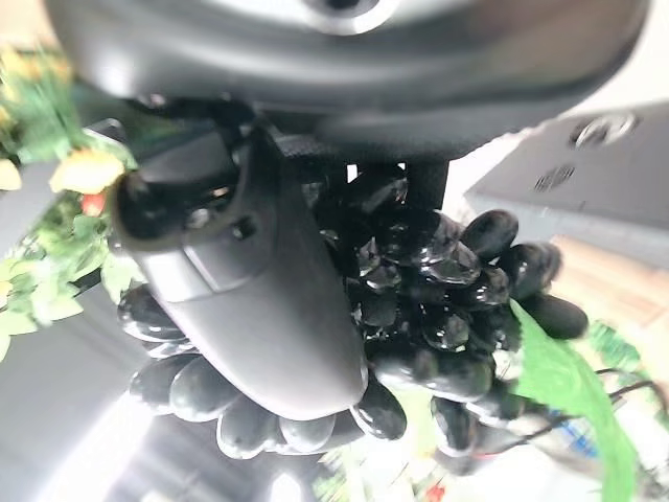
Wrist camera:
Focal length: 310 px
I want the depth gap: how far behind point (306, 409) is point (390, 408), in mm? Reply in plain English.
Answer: Taking point (306, 409) as the reference, point (390, 408) is farther away by 26 mm.
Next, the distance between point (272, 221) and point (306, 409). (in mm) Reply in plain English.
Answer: In the real scene, point (272, 221) and point (306, 409) are separated by 62 mm, point to point.
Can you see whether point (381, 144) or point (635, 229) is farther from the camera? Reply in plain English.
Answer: Of point (381, 144) and point (635, 229), the more remote from the camera is point (635, 229).
